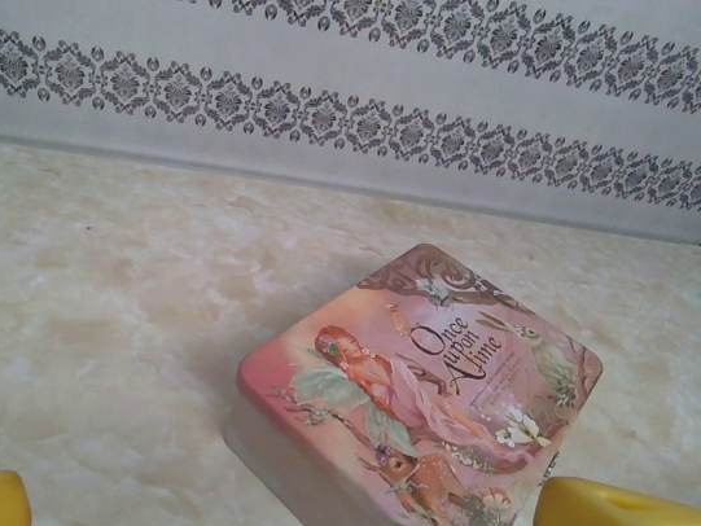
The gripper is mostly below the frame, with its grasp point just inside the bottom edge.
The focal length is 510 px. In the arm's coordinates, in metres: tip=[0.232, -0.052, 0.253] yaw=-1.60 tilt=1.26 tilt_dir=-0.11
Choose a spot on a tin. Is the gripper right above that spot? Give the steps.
Tin: at (416, 415)
Where the gripper would land: below the image
Offset right in the image ~ 0.125 m
Offset up in the image ~ 0.144 m
Image right, in the arm's axes = (cos(yaw), sin(yaw)) = (cos(-1.60), sin(-1.60)) = (-0.029, -1.000)
Image up, in the arm's axes = (-sin(yaw), cos(yaw)) = (1.000, -0.029)
Move = offset right * image right + offset up * image up = 0.125 * (-0.029, -1.000) + 0.144 * (1.000, -0.029) = (0.140, -0.129) m
Goal = tip + move = (0.232, -0.052) + (0.140, -0.129) = (0.372, -0.181) m
Distance to move = sqrt(0.140**2 + (-0.129)**2) = 0.190 m
Lined up (within 0.02 m)? 0.190 >= 0.02, so no
